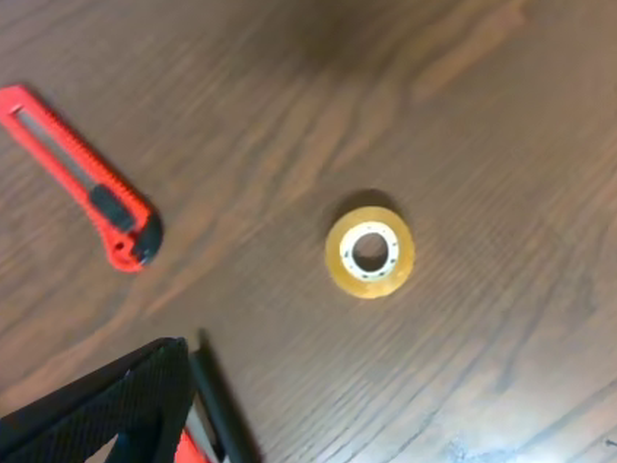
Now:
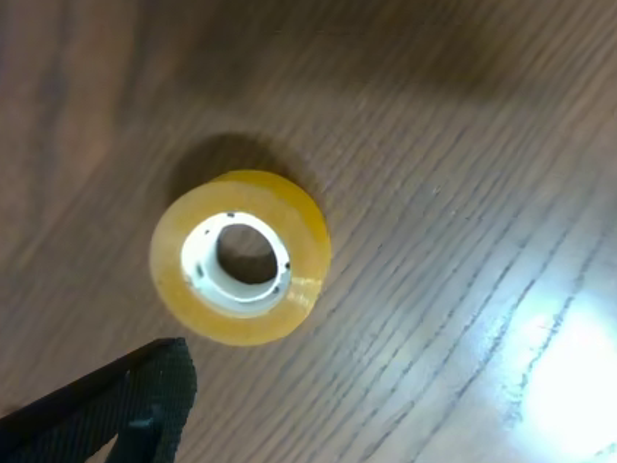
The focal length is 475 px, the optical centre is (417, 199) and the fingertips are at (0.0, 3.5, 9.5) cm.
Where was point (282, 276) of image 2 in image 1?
[387, 267]
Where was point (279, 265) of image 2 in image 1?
[388, 259]
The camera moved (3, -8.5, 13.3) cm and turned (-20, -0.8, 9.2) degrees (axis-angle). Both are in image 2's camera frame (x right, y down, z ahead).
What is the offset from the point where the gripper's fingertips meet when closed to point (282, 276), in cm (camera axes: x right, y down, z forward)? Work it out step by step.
Same point in image 1: (387, 267)
Lens distortion: small
Without the rotation = (387, 267) rotated by (20, 0.8, -9.2) degrees = (391, 104)
Shift in y = 104 - 276 = -172 px
Pixels from centre = 104 - 199 = -95 px
Depth = (focal length * move down - pixels from centre * move ahead) / shift = (475 * (-8.5) - (-95) * 13.3) / (-172) = (-4037.5 - (-1263.5)) / (-172) = -2774 / (-172) = 16.1 cm
Right of the camera = (x - centre x) * depth / focal length = (282 - 417) * 16.1 / 475 = -4.6 cm
Down from the camera = (y - centre y) * depth / focal length = (276 - 199) * 16.1 / 475 = 2.6 cm
Offset = (right, down, depth) - fingertips = (-4.6, 2.6, 16.1) - (0.0, 3.5, 9.5) = (-4.6, -0.9, 6.6) cm
Between the fingers? no
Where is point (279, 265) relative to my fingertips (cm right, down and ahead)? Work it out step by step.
Same point in image 1: (388, 259)
Lens distortion: small
Without the rotation = (388, 259) rotated by (20, 0.8, -9.2) degrees = (391, 95)
Shift in y = 95 - 265 = -170 px
Pixels from centre = 95 - 199 = -104 px
Depth = (focal length * move down - pixels from centre * move ahead) / shift = (475 * (-8.5) - (-104) * 13.3) / (-170) = (-4037.5 - (-1383.2)) / (-170) = -2654.3 / (-170) = 15.6 cm
Right of the camera = (x - centre x) * depth / focal length = (279 - 417) * 15.6 / 475 = -4.5 cm
Down from the camera = (y - centre y) * depth / focal length = (265 - 199) * 15.6 / 475 = 2.2 cm
Offset = (right, down, depth) - fingertips = (-4.5, 2.2, 15.6) - (0.0, 3.5, 9.5) = (-4.5, -1.3, 6.1) cm
Between the fingers? no
